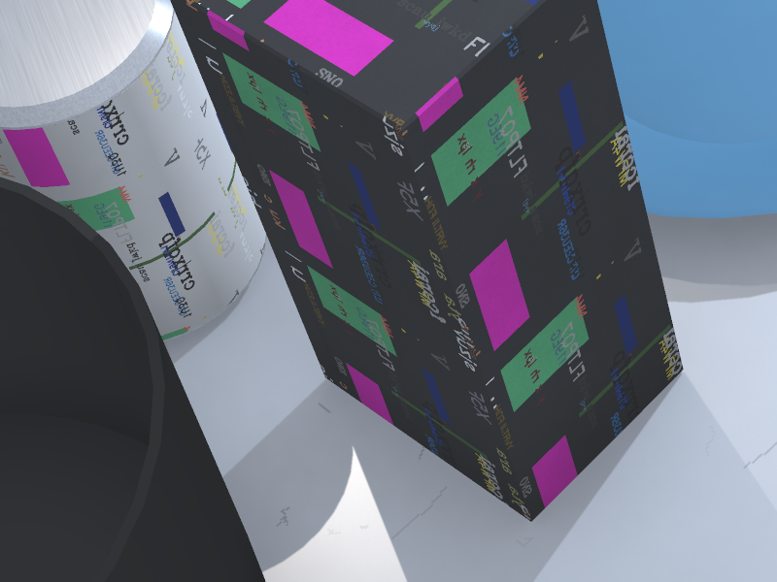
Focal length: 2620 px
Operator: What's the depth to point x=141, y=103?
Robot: It's about 733 mm away.
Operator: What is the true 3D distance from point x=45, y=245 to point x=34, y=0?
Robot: Around 81 mm.
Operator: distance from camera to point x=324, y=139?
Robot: I'd say 647 mm.
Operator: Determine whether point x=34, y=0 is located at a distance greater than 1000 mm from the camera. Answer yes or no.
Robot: no
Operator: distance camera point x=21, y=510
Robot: Close to 772 mm.
